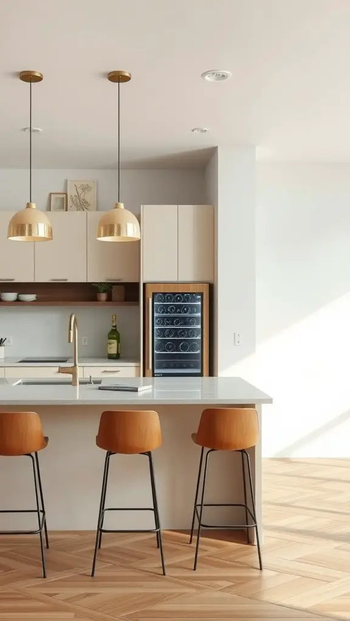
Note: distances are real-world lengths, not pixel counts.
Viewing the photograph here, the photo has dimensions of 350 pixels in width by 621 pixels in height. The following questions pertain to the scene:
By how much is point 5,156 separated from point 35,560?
3786 mm

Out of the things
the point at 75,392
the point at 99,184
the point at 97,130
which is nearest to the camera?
the point at 75,392

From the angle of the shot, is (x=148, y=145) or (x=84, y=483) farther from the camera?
(x=148, y=145)

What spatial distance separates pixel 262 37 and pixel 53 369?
3.46 meters

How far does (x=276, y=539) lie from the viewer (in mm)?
4016

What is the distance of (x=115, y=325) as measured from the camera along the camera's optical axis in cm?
636

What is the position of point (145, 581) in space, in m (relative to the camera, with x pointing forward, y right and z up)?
(3.35, -0.15, -1.42)

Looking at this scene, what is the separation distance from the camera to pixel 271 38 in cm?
352

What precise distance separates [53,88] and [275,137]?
2.05 m

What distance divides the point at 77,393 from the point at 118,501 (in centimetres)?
79

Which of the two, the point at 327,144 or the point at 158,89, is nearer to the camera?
the point at 158,89

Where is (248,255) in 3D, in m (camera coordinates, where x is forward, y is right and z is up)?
(5.78, 0.67, 0.50)

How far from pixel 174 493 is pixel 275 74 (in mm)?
2737

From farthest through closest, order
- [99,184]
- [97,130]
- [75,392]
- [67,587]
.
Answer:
[99,184] → [97,130] → [75,392] → [67,587]

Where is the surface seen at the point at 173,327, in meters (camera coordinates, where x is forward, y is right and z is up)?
(5.88, -0.01, -0.15)

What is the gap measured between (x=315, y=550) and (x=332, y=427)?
2655 millimetres

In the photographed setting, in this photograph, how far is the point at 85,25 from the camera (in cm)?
335

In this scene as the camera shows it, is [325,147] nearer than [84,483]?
No

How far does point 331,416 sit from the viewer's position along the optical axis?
6.37 metres

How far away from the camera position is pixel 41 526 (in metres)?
3.58

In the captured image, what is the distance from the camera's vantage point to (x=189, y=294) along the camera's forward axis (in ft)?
19.3

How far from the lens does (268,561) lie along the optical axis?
363 cm

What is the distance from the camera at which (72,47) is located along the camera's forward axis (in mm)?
3615
